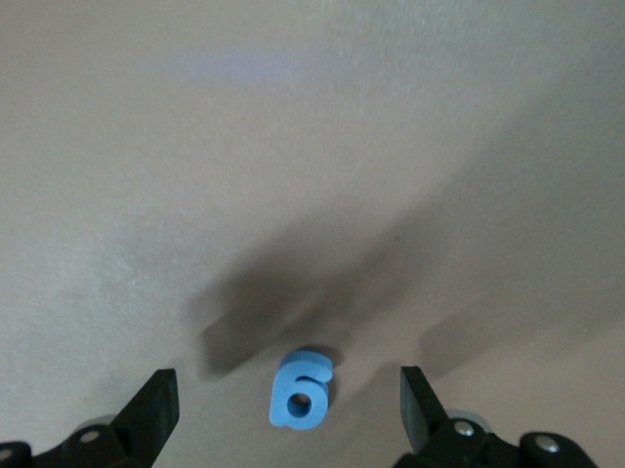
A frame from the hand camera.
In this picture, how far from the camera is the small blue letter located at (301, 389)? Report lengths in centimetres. 15.4 cm
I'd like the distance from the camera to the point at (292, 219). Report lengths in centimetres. 14.7 cm
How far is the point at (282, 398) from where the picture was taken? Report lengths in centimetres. 15.5 cm
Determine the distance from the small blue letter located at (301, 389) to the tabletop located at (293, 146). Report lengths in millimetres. 97 mm
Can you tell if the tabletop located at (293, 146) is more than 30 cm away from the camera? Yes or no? no
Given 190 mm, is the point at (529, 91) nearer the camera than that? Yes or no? yes
